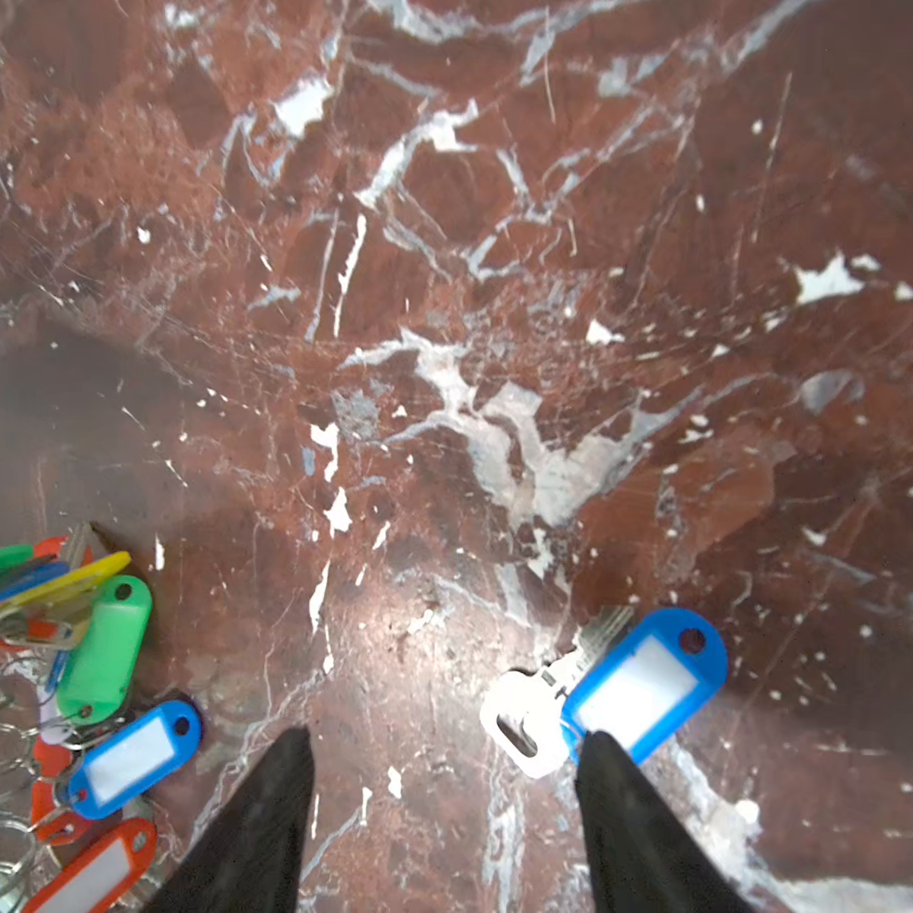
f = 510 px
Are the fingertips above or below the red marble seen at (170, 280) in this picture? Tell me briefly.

In the picture, the fingertips are below the red marble seen at (170, 280).

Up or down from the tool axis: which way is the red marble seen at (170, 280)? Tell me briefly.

Go up.

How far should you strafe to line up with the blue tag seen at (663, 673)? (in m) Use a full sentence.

The lateral move that lines the hand up with the blue tag seen at (663, 673) is 0.057 m right.

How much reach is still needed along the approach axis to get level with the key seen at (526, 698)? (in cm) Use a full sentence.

Counting only the direction the gripper points, the key seen at (526, 698) is ahead of the jaw tips by 4.1 cm.

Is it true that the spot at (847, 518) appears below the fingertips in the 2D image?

No.

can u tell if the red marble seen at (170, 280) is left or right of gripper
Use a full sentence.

To center on the red marble seen at (170, 280), the arm must translate left.

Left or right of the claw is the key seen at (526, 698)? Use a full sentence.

In this image, the key seen at (526, 698) sits on the gripper's right.

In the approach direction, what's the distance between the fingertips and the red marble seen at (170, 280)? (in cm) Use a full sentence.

The along-axis distance from the fingertips to the red marble seen at (170, 280) works out to 13.8 cm.

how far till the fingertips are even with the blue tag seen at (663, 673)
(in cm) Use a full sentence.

Projected onto the approach axis, the distance from the fingertips to the blue tag seen at (663, 673) comes to 2.9 cm.

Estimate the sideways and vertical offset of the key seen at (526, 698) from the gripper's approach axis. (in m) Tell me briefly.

Go 0.027 m right and 0.036 m down.

